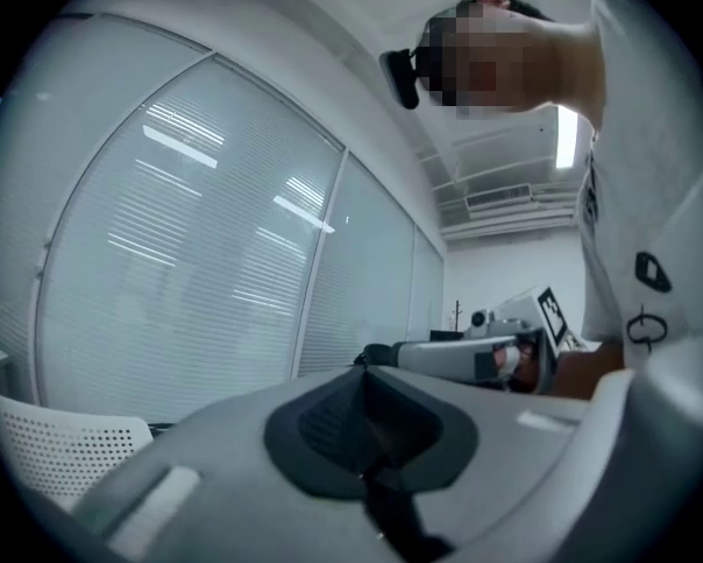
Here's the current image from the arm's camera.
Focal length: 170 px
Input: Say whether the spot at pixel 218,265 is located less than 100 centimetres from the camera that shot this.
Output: yep
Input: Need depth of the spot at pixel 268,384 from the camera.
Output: about 68.4 centimetres
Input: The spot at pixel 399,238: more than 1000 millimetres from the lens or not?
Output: yep
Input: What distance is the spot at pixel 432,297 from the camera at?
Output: about 204.0 centimetres
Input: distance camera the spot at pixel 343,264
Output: about 104.0 centimetres
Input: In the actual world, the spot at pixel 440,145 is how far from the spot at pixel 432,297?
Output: about 186.6 centimetres
